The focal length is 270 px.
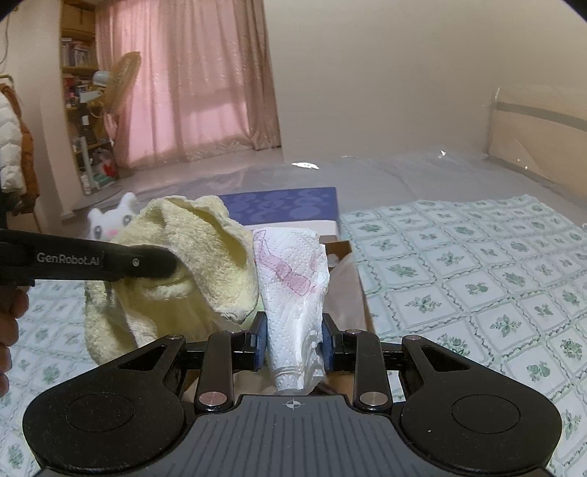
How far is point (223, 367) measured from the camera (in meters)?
0.070

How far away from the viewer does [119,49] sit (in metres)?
1.414

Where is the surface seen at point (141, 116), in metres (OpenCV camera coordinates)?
(-1.198, -1.088, 1.737)

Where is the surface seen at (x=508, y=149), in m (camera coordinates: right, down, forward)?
(1.170, -0.563, 1.068)

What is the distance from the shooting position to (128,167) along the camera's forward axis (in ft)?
6.234

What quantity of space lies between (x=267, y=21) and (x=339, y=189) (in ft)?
3.024

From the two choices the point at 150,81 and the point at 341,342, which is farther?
the point at 150,81

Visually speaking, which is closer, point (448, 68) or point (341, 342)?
point (341, 342)

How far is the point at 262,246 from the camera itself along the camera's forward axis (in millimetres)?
173

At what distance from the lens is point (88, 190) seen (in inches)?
59.36

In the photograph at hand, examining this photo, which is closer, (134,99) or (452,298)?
(452,298)

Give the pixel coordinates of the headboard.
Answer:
(531, 124)

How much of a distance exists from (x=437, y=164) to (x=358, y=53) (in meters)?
0.655

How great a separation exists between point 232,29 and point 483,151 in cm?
189.5

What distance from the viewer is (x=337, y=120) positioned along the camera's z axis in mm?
1194

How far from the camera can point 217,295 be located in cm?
17.0

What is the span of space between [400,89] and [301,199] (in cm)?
99.0

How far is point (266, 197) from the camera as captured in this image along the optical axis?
66.8cm
